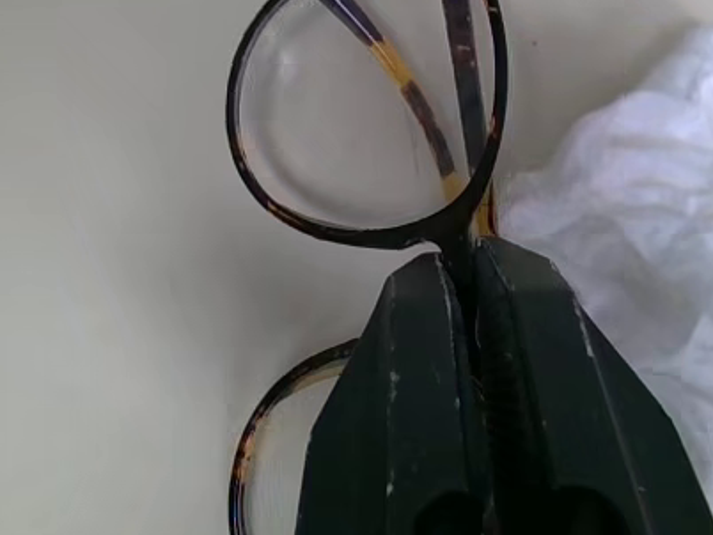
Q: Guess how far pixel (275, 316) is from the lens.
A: around 12.5 cm
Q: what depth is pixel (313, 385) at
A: around 12.5 cm
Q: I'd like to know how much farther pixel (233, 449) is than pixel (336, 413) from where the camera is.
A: around 5.3 cm
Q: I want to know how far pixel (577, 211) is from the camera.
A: around 11.7 cm
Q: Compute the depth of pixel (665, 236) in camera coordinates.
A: around 11.3 cm
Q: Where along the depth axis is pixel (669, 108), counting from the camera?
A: around 11.9 cm
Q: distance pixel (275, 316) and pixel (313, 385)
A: around 1.4 cm
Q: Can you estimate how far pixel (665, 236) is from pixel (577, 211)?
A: around 1.5 cm
